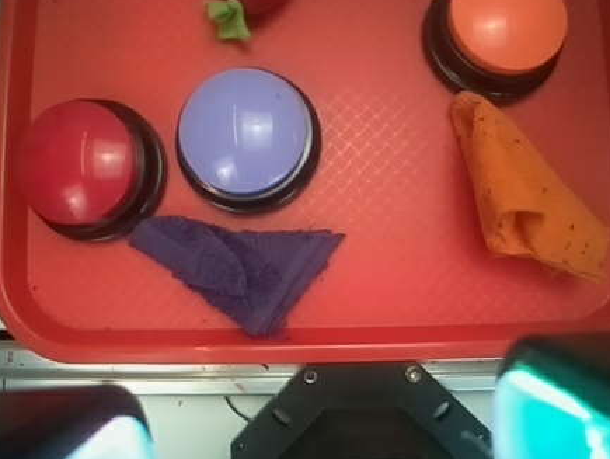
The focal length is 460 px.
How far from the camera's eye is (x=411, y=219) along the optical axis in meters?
0.29

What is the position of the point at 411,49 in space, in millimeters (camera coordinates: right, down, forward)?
(69, -117, 300)

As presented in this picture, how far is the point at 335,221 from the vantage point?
29.2 centimetres

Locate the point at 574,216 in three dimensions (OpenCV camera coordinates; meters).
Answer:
(0.154, -0.008, 0.255)

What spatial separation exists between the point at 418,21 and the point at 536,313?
0.671 feet

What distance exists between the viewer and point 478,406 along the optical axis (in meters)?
0.28

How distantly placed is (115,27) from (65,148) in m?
0.10

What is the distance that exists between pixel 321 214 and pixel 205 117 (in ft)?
0.30

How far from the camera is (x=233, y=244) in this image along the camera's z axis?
11.07 inches

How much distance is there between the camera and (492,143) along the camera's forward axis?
0.24m

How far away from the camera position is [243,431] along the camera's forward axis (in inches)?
10.67

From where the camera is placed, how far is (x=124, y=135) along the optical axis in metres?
0.27

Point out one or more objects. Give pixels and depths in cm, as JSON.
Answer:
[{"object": "rag", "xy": [523, 200], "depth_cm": 22.3}, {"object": "orange button", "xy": [504, 21], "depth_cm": 26.3}]

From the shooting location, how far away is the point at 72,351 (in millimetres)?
276
